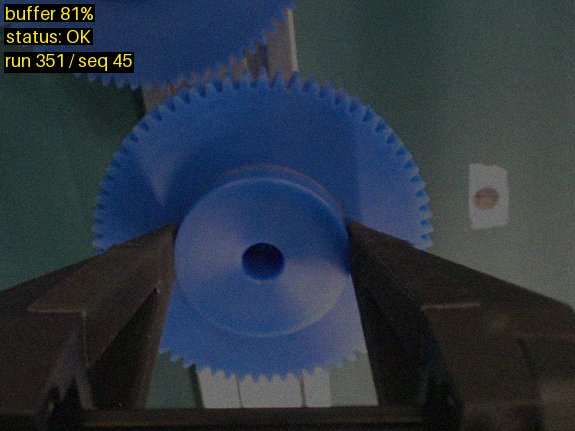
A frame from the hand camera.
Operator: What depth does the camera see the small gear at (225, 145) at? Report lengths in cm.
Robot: 16.0 centimeters
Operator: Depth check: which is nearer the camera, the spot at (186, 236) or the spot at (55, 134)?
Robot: the spot at (186, 236)
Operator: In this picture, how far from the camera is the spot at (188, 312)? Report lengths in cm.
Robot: 16.8 centimeters
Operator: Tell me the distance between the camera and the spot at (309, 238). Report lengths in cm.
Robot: 15.5 centimeters
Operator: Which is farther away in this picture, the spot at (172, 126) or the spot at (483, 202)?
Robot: the spot at (483, 202)
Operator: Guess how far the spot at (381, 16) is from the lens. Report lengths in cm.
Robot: 23.9 centimeters
